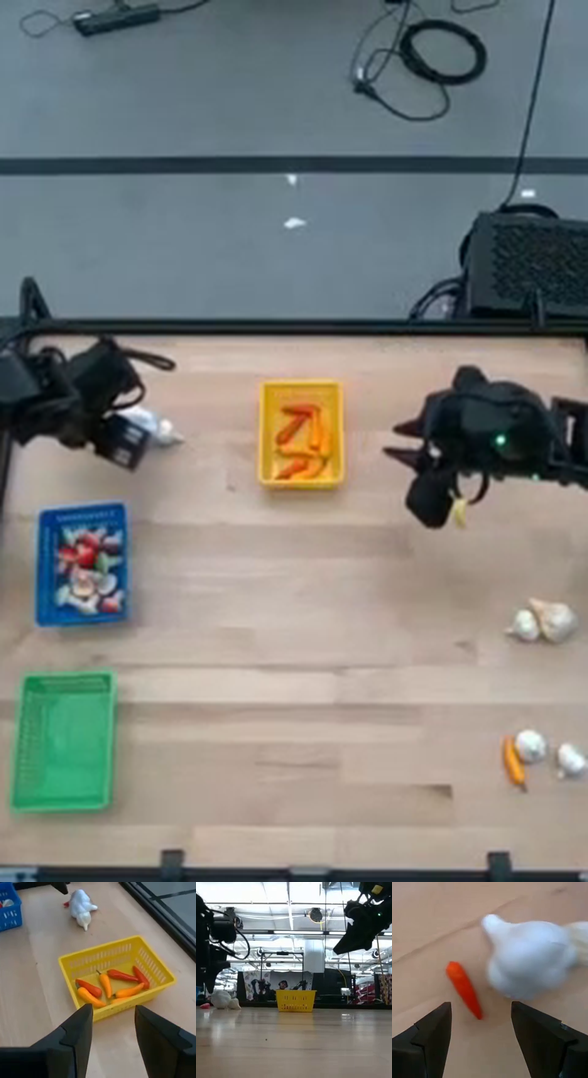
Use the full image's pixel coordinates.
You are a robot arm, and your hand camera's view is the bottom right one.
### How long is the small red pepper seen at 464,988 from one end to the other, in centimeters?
Roughly 5.6 centimeters at its longest.

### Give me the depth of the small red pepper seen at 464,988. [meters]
The camera is 0.147 meters from the small red pepper seen at 464,988.

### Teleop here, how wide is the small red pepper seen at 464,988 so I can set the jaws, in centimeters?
Around 1.4 centimeters across.

